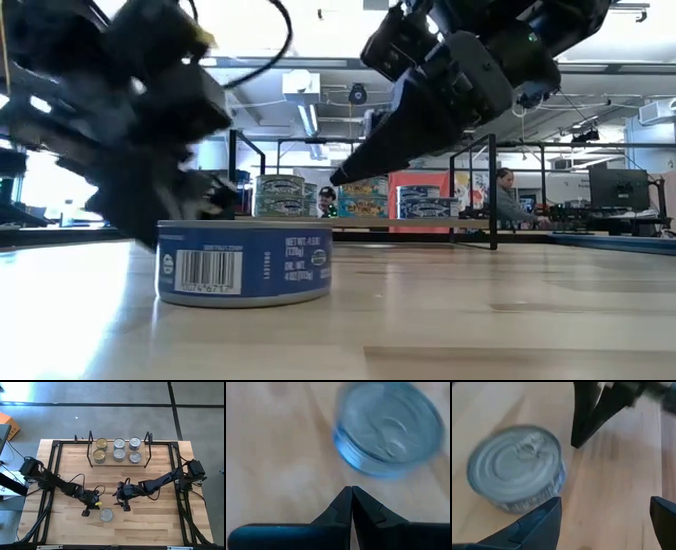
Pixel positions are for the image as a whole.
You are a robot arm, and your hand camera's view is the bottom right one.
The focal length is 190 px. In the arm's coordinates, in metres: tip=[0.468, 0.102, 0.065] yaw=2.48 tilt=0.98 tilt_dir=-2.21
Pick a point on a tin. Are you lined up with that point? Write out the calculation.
Tin: pixel (513, 468)
Spot straight below the gripper: (605, 539)
Gap right in the picture ≈ -0.082 m
Gap up in the picture ≈ 0.054 m
Picture right, in the arm's axes = (cos(yaw), sin(yaw)) = (cos(2.48), sin(2.48)) = (-0.789, 0.614)
Picture up, in the arm's axes = (-sin(yaw), cos(yaw)) = (-0.614, -0.789)
Move = gap right × picture right + gap up × picture up = -0.082 × (-0.789, 0.614) + 0.054 × (-0.614, -0.789) = (0.032, -0.093) m
Goal = tip + move = (0.468, 0.102) + (0.032, -0.093) = (0.500, 0.009) m
Distance to move = √(0.032² + (-0.093)²) = 0.098 m
Lined up (within 0.02 m)? 0.098 ≥ 0.02, so no
